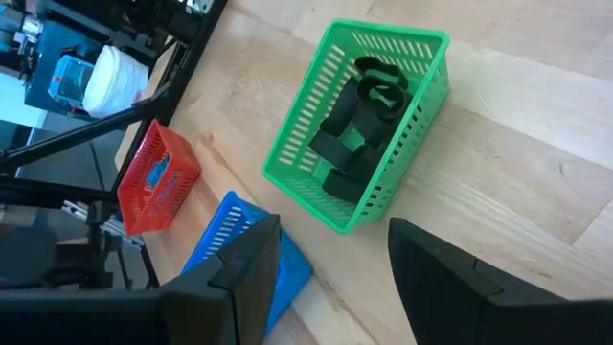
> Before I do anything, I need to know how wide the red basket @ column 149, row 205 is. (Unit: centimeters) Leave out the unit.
16.4
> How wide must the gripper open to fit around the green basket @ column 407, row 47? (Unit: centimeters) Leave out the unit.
11.1
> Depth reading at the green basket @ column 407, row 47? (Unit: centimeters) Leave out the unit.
23.4
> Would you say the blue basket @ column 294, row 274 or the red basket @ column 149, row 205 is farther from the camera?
red basket
